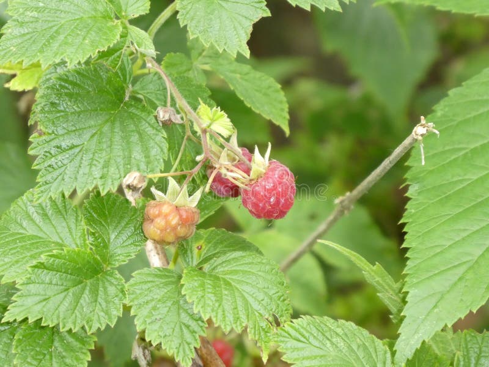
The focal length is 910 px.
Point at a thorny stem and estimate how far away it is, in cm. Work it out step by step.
Position in the image: (349, 201)
Opposite edges: (281, 270), (414, 136)
Span in pixels = √((414 − 281)² + (270 − 136)²) = 189 px
Physical span ≈ 6.3 cm
Distance = focal length × physical span / span in pixels = 910 × 6.3 / 189 = 30.3 cm
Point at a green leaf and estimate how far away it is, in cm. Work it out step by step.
Position in the image: (93, 132)
Opposite edges: (33, 117), (166, 149)
Span in pixels = √((166 − 33)² + (149 − 117)²) = 137 px
Physical span ≈ 3.6 cm
Distance = focal length × physical span / span in pixels = 910 × 3.6 / 137 = 23.9 cm
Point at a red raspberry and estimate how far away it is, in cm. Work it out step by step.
Position in the image: (271, 192)
Opposite edges: (253, 216), (288, 169)
Span in pixels = √((288 − 253)² + (216 − 169)²) = 59 px
Physical span ≈ 1.5 cm
Distance = focal length × physical span / span in pixels = 910 × 1.5 / 59 = 23.1 cm
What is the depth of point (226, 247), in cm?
25.3
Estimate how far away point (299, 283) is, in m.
0.371
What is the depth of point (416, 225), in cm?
26.2
